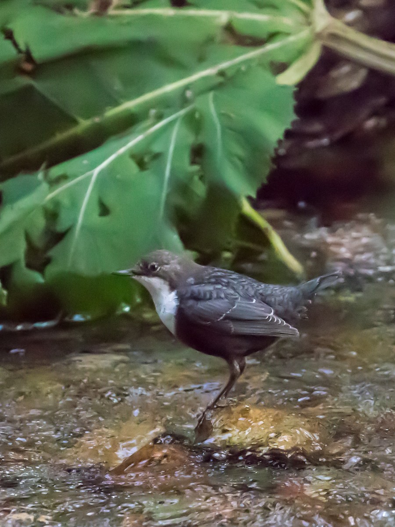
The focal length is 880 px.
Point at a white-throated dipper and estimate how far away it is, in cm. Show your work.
Pixel: (222, 308)
Endpoints: (115, 273), (298, 332)
Size in pixels = √((298 − 115)² + (332 − 273)²) = 192 px
Actual size ≈ 15.0 cm
Distance = focal length × actual size ÷ size in pixels = 880 × 15.0 ÷ 192 = 68.8 cm
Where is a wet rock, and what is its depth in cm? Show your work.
Pixel: (263, 434)
Endpoints: (200, 426), (325, 442)
Size in pixels = √((325 − 200)² + (442 − 426)²) = 126 px
Actual size ≈ 9.8 cm
Distance = focal length × actual size ÷ size in pixels = 880 × 9.8 ÷ 126 = 68.4 cm
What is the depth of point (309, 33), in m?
0.95
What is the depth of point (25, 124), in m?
0.91
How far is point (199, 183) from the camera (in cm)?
83.2
